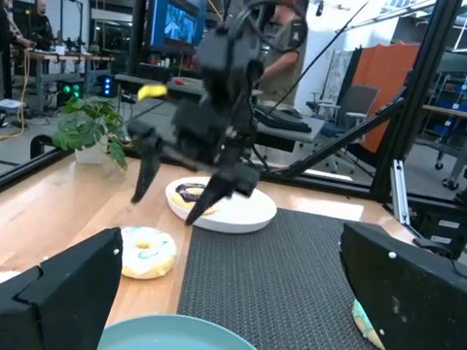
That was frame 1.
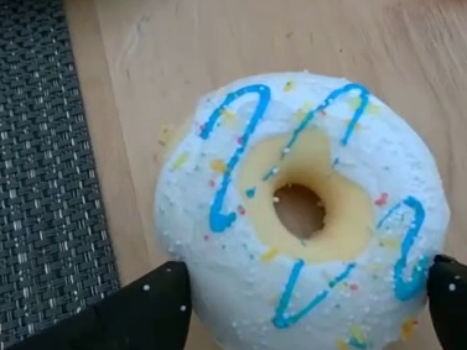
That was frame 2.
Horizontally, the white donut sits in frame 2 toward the right.
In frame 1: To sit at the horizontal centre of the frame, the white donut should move right.
